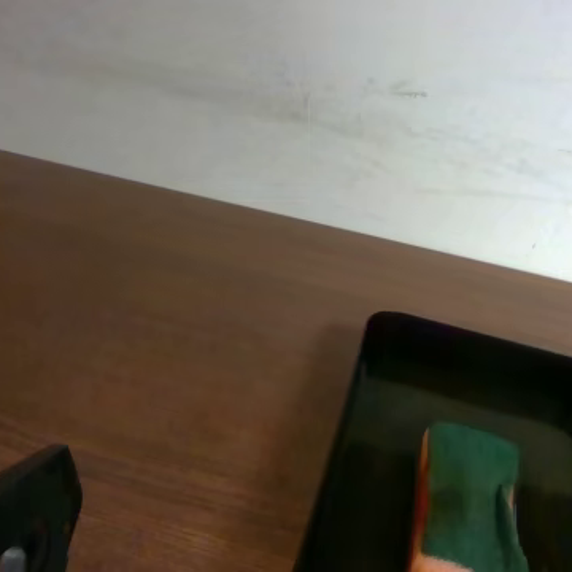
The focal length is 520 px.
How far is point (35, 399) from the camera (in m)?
0.32
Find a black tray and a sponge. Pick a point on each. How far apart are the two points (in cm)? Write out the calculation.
Black tray: at (439, 372), depth ≈ 41.0 cm
Sponge: at (464, 521), depth ≈ 26.3 cm
Difference across the image ≈ 5.5 cm
Depth difference = 41.0 − 26.3 = 14.7 cm
Straight-line distance = √(difference across the image² + depth difference²) = √(5.5² + 14.7²) = 15.7 cm
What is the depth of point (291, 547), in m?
0.26
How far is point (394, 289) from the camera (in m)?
0.53
